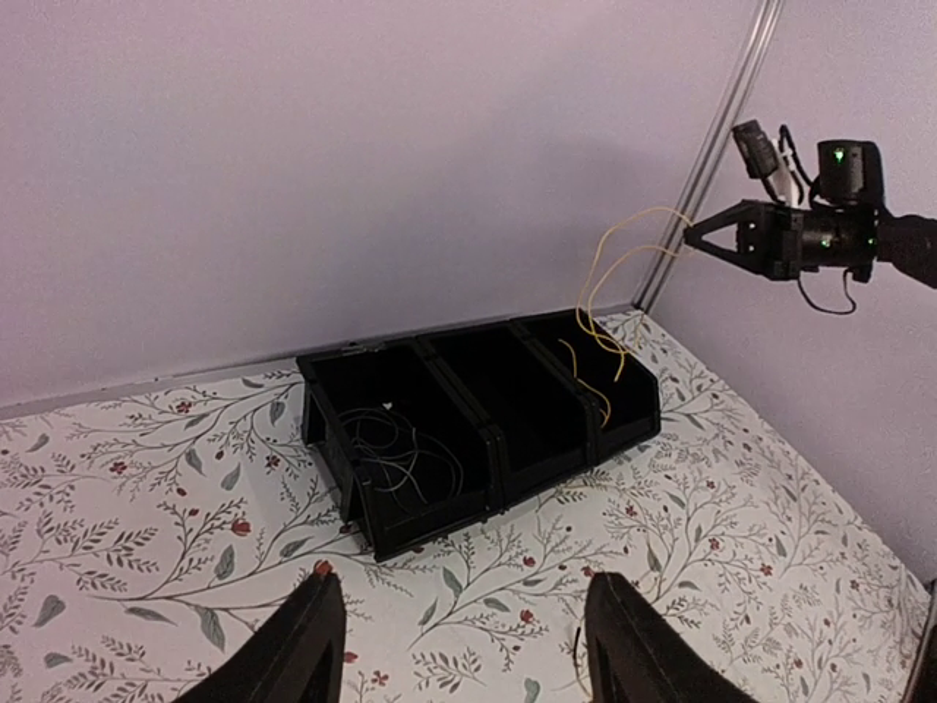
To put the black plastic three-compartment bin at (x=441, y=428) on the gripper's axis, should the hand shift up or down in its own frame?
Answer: Down.
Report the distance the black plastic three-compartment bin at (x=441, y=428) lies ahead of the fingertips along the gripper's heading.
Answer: Approximately 31.8 cm.
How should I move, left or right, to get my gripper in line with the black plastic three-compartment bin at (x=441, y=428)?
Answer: Left.
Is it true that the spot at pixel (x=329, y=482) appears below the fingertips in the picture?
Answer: No.
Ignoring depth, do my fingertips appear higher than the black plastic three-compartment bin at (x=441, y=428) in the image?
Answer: No.
